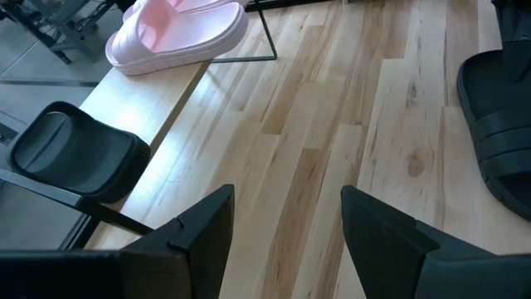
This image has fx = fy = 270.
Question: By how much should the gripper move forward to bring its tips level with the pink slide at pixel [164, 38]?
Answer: 31.0 centimetres.

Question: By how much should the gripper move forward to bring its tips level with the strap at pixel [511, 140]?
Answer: 16.1 centimetres.

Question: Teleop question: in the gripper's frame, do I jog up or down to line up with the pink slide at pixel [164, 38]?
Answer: Up.

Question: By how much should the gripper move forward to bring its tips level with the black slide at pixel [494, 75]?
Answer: 24.8 centimetres.

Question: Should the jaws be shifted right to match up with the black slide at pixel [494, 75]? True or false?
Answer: True.

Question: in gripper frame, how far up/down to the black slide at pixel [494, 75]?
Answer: Up by 3.1 centimetres.

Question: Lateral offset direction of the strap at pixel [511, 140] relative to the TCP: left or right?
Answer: Right.

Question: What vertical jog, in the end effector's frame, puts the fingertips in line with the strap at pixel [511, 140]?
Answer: Down by 2.6 centimetres.

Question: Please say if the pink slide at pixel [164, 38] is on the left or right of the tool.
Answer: Left.

